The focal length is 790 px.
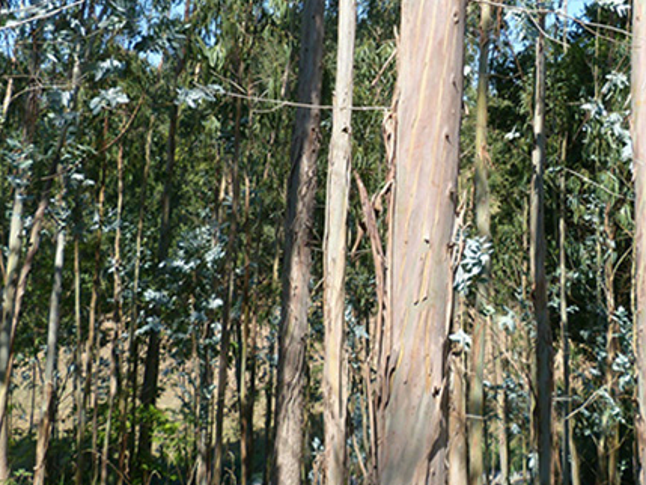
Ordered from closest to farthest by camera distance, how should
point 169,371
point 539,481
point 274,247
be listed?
point 539,481, point 274,247, point 169,371

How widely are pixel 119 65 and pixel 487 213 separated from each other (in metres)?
3.63

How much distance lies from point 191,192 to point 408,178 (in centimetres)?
1447

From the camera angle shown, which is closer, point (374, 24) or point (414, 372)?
point (414, 372)

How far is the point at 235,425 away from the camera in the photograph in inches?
805

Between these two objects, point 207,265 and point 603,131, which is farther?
point 207,265

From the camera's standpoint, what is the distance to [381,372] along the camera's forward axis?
2.95 metres

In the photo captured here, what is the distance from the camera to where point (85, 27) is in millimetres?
7450

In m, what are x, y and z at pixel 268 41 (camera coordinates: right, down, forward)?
(-0.74, -2.78, 11.00)

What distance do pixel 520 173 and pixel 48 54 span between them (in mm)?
7496

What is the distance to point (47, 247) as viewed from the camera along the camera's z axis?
57.5 feet

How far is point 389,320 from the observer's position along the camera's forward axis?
2954 millimetres

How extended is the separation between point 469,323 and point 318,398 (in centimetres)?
874

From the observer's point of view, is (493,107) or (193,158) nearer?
(493,107)

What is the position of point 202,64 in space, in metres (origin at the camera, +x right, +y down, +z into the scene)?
(-1.67, -2.49, 11.20)

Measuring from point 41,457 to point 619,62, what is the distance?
28.1 ft

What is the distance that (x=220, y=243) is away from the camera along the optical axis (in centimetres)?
1230

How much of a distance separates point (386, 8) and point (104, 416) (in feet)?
31.9

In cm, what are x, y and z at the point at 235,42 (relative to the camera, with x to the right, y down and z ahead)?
(-117, -270, 1083)

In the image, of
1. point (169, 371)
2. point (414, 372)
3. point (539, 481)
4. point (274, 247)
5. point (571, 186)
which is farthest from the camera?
point (169, 371)

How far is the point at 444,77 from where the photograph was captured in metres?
3.02

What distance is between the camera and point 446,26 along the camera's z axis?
306 cm

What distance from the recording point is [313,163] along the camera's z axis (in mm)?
6858
